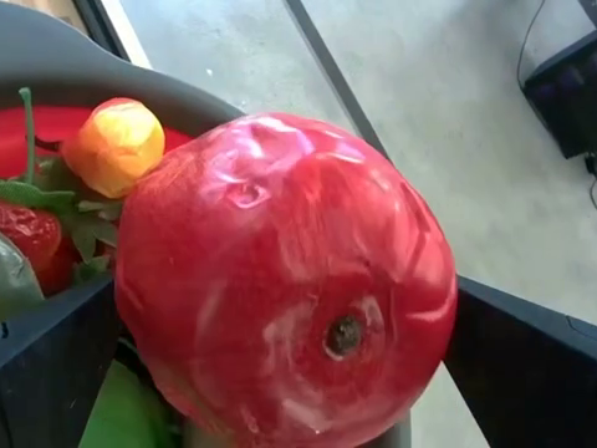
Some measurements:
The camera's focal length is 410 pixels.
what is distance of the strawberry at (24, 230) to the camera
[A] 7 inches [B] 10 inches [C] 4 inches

[C]

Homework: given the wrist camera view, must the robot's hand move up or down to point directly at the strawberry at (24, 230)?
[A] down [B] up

[B]

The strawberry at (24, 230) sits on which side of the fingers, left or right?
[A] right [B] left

[B]

